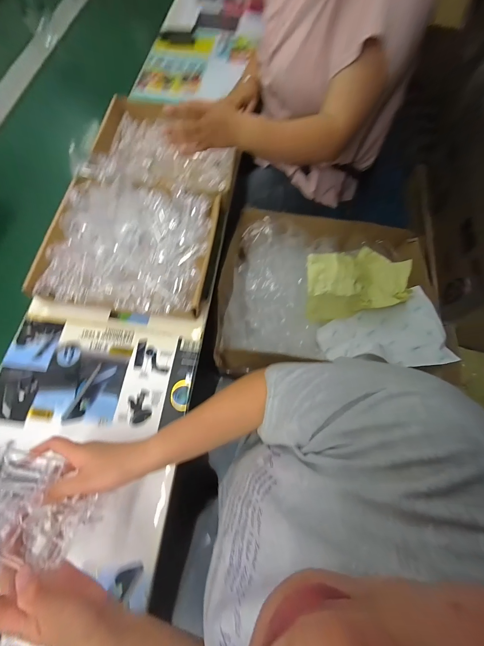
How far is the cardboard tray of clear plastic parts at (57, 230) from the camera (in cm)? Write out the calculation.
Endpoints: (43, 238), (210, 259)
Real span ≈ 32.3 cm
Span in the image = √((210 - 43)² + (259 - 238)²) = 168 px
Focal length ≈ 250 px
Depth = focal length · real span / span in the image = 250 · 32.3 / 168 = 48.1 cm
